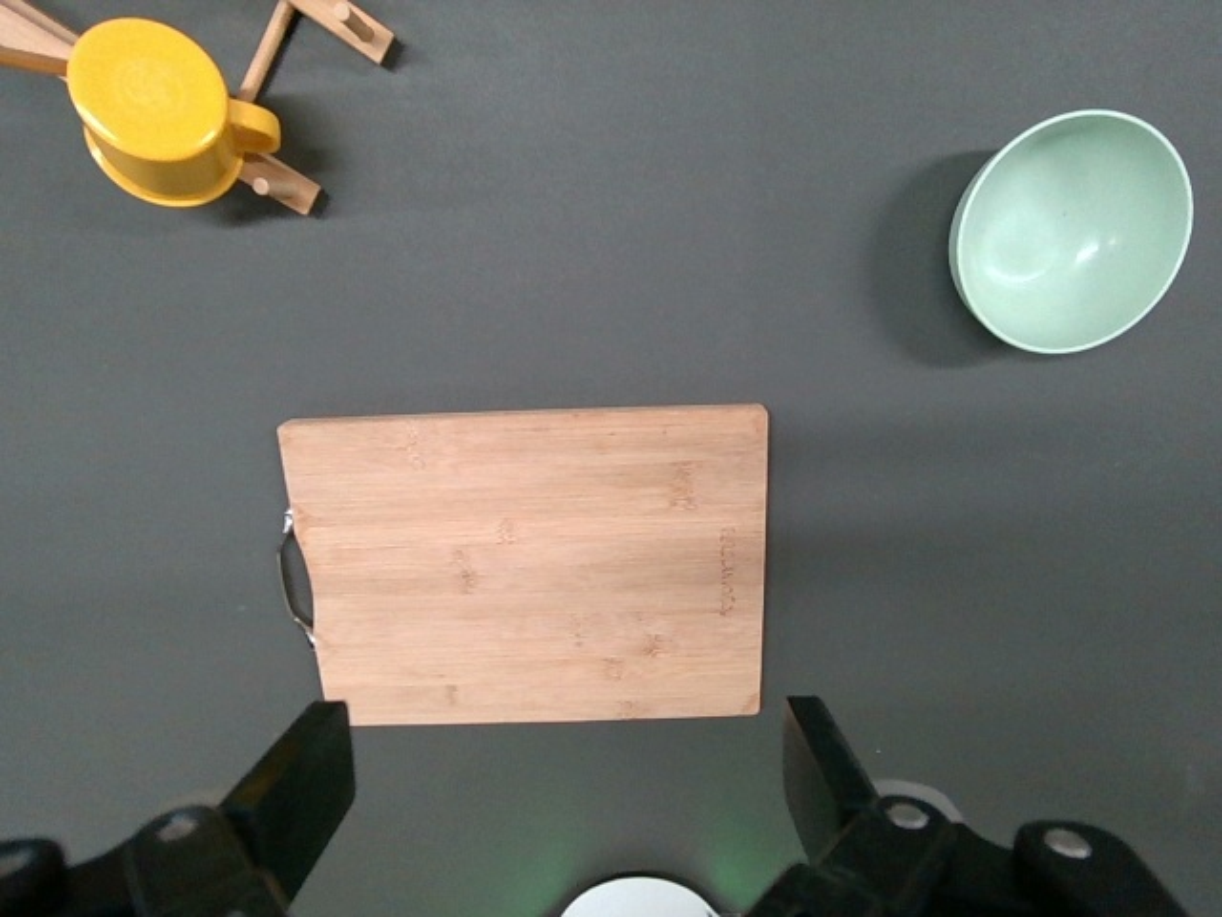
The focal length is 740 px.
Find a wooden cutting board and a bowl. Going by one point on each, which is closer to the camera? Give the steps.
Wooden cutting board: at (531, 564), depth ≈ 52.4 cm
Bowl: at (1072, 228), depth ≈ 46.2 cm
Depths: 46.2 < 52.4
Closer: bowl
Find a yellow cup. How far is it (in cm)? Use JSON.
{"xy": [167, 132], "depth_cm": 36.0}
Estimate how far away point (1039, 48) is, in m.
0.443
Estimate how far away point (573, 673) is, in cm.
55.1
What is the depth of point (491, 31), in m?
0.439
